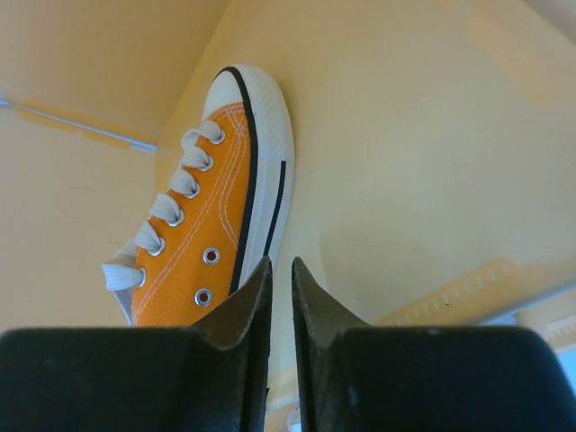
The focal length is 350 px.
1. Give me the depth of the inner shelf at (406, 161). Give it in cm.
I'd estimate 13.2 cm.
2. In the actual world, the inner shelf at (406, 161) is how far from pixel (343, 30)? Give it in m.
I'd say 0.094 m.
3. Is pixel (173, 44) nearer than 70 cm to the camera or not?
yes
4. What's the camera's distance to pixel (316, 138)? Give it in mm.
Roughly 183 mm from the viewpoint.
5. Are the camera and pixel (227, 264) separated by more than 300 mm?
no
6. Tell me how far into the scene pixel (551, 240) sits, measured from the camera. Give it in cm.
Approximately 8.7 cm.
